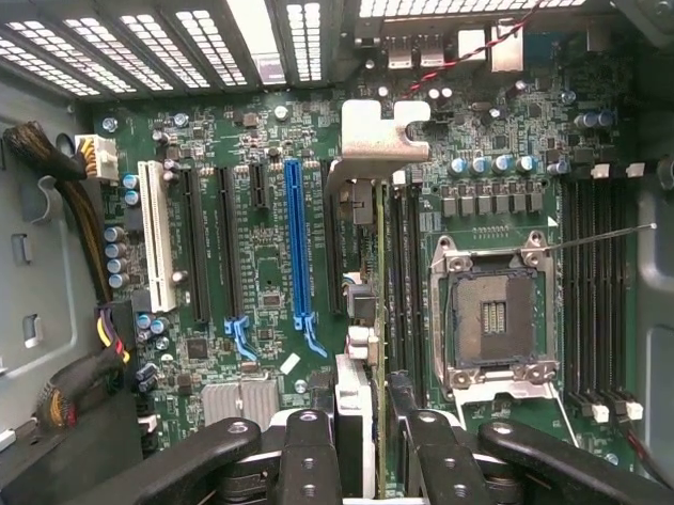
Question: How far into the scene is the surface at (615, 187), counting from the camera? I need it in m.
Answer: 0.250 m.

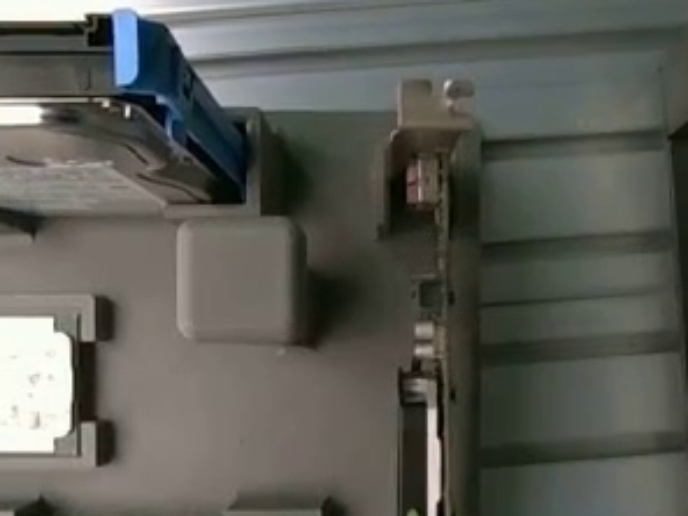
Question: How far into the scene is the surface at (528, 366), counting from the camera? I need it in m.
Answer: 0.352 m.

